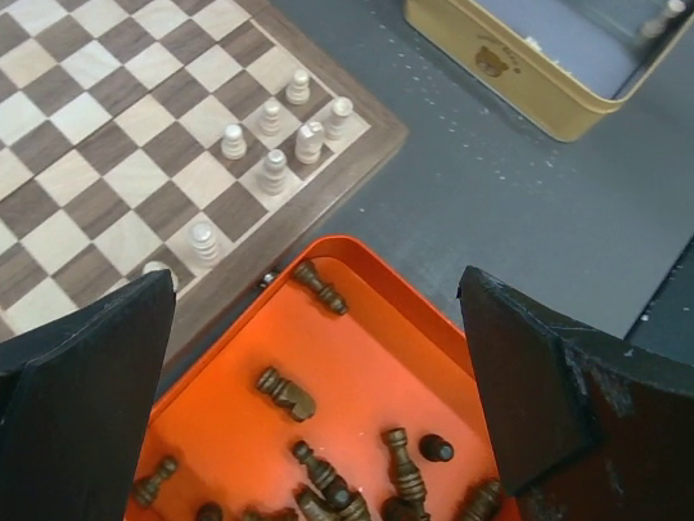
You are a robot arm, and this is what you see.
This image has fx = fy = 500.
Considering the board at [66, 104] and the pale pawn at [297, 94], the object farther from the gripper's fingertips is the board.
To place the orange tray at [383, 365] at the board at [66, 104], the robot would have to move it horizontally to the left in the image.
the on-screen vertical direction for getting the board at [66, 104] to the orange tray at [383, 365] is down
